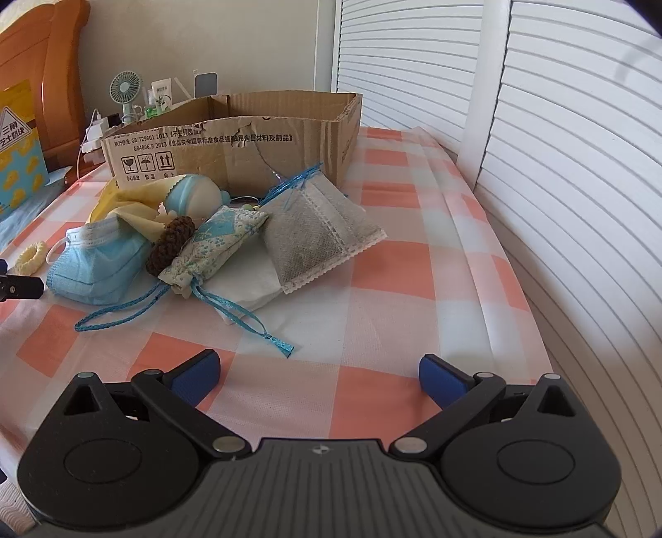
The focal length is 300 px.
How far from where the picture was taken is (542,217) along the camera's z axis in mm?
278

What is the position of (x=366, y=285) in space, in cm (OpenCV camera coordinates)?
(2.9, 0.1, 19.4)

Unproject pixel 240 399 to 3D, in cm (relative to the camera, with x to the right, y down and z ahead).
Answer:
(-3.8, 5.5, 13.5)

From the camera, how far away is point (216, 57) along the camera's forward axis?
78.7 cm

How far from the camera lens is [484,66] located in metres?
0.285

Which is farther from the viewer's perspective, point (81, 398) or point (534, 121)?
point (534, 121)

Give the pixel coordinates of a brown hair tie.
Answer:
(172,244)

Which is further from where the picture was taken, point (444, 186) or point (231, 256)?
point (444, 186)

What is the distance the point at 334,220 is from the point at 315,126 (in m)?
0.092

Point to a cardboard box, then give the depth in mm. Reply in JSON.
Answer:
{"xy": [232, 141], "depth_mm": 234}

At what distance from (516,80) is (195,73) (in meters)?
0.883

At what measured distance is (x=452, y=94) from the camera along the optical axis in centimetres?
41.4

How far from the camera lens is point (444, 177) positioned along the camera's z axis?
13.16 inches

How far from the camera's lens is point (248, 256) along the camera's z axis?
0.198 meters

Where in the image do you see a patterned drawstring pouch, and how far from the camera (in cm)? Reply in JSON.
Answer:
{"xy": [215, 248], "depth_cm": 17.6}

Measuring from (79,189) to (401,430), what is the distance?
47.3 centimetres

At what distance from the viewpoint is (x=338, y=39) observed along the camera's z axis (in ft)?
2.585

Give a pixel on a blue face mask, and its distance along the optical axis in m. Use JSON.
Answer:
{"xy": [97, 265], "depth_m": 0.154}

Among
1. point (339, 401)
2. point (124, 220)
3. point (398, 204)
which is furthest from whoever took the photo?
point (398, 204)

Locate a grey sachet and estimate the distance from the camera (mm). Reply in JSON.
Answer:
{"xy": [319, 236], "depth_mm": 179}

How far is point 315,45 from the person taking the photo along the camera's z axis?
33.04 inches

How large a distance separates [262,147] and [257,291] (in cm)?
12.9
